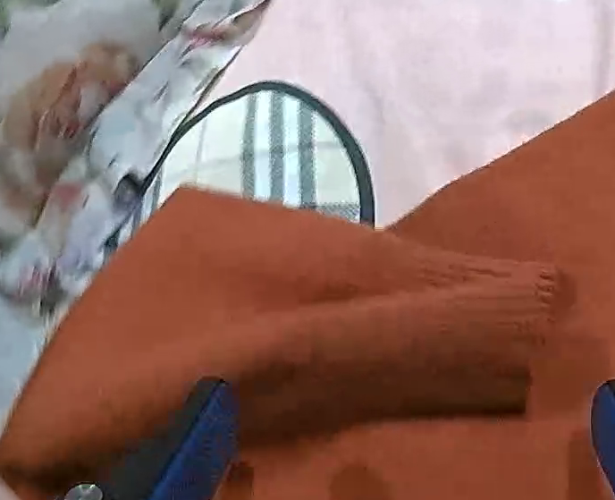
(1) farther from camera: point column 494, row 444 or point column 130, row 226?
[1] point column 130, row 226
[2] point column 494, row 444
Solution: 1
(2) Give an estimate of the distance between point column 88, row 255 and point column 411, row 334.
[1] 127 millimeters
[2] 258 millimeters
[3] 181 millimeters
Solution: 3
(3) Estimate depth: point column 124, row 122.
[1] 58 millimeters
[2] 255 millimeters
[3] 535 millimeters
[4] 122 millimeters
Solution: 2
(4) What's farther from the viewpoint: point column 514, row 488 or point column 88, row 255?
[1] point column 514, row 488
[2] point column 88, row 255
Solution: 2
